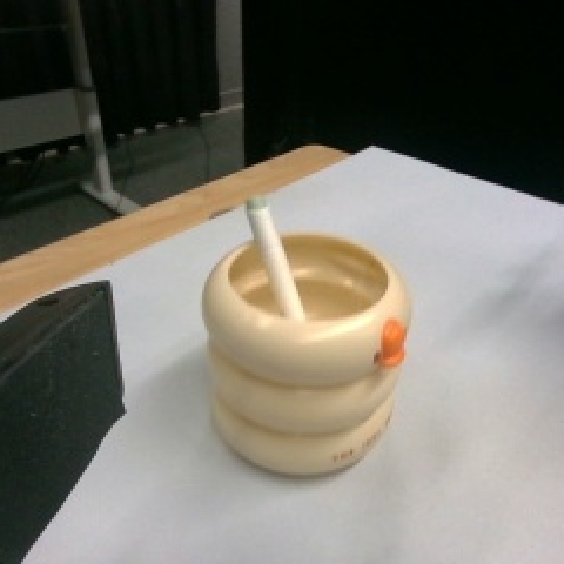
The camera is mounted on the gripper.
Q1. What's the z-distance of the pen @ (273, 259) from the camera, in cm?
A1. I'd say 22.9 cm.

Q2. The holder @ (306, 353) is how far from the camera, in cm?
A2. It's roughly 21.8 cm from the lens.

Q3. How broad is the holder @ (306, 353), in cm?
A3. I'd estimate 10.6 cm.

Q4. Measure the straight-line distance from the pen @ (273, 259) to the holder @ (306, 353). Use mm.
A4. It's about 45 mm.

